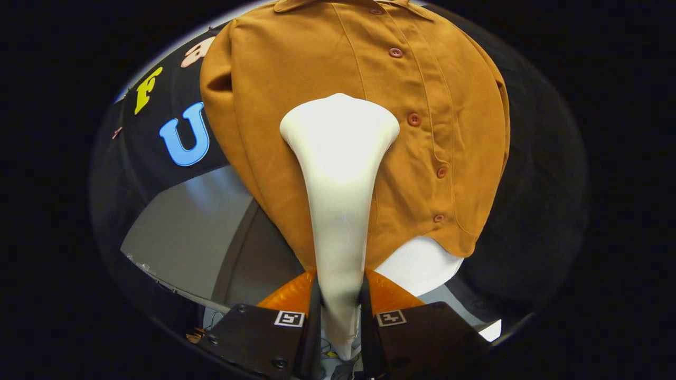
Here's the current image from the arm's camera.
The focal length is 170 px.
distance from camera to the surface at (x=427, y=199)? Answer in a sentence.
I'd say 0.206 m.

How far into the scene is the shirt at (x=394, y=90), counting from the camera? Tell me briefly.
0.141 m.

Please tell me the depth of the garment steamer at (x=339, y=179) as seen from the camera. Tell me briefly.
Looks like 0.111 m.

